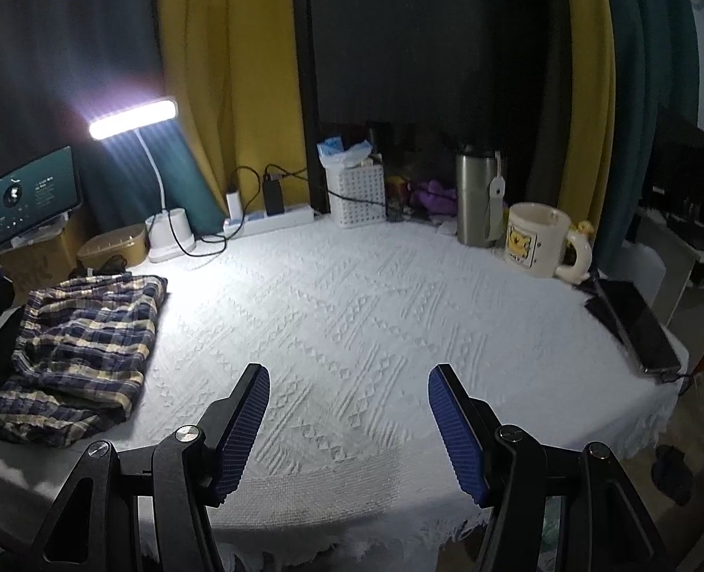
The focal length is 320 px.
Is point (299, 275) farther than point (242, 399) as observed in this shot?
Yes

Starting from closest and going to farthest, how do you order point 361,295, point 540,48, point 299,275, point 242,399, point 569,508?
point 569,508 → point 242,399 → point 361,295 → point 299,275 → point 540,48

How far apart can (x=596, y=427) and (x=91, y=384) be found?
495mm

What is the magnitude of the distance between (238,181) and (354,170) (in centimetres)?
25.5

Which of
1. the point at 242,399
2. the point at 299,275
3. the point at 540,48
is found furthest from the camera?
the point at 540,48

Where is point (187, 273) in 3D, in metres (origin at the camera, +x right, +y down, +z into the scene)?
(-0.282, -0.022, 0.496)

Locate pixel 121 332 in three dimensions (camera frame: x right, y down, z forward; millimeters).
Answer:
(-289, 57, 321)

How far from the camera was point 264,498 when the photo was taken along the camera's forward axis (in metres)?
0.191

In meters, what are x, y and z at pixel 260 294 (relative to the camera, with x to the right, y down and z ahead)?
(-0.126, 0.012, 0.426)

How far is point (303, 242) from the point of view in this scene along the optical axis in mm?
567

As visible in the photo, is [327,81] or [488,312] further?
[327,81]

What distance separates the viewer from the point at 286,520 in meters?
0.176

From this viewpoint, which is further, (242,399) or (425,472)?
(425,472)

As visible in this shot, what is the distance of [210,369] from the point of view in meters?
0.309

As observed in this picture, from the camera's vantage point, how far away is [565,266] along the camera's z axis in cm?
38.2

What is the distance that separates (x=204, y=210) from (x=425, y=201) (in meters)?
0.448

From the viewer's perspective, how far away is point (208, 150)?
535 mm

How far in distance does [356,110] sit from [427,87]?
0.179 metres

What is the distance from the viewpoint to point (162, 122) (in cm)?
42.5

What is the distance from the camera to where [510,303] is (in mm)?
363

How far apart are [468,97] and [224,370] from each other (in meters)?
0.753

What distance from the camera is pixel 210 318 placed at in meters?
0.385

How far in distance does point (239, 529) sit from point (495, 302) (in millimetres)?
360
